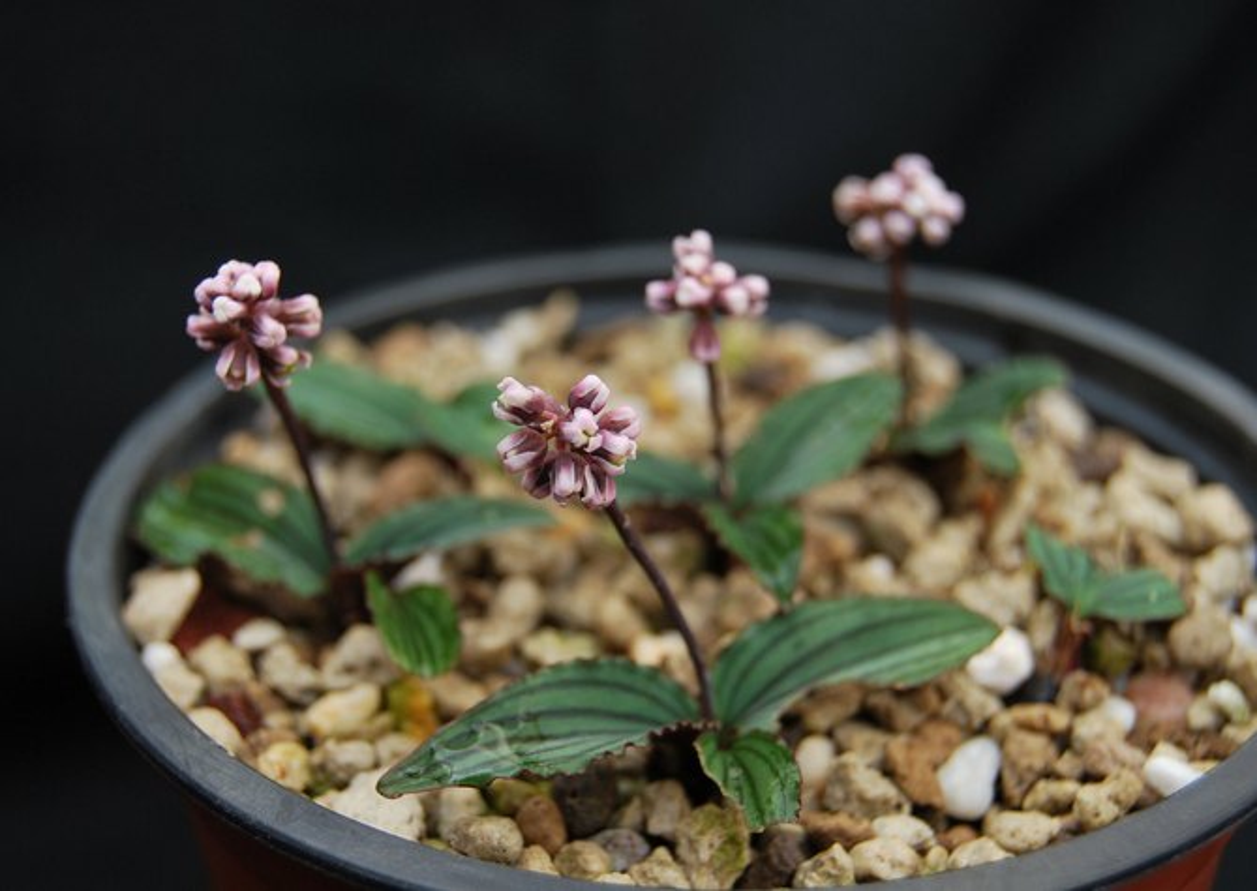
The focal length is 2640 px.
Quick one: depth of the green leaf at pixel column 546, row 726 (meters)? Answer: It's roughly 0.25 meters from the lens.
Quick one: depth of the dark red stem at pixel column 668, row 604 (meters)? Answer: It's roughly 0.25 meters from the lens.
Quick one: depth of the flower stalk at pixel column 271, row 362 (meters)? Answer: It's roughly 0.25 meters from the lens.
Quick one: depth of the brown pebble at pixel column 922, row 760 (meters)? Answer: It's roughly 0.26 meters from the lens.
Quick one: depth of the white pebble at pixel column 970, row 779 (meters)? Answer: It's roughly 0.26 meters from the lens.
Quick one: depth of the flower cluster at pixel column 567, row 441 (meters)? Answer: It's roughly 0.23 meters from the lens.
